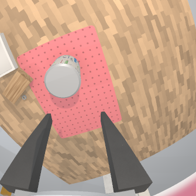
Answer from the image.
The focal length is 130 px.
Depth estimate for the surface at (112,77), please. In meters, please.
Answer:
0.377 meters
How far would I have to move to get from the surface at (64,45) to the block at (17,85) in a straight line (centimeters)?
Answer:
17.1 centimeters
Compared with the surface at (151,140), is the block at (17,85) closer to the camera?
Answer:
yes
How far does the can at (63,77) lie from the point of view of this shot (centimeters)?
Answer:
24.2 centimeters
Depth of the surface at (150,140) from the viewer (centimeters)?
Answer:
53.9 centimeters
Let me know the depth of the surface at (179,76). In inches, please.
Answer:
16.1 inches
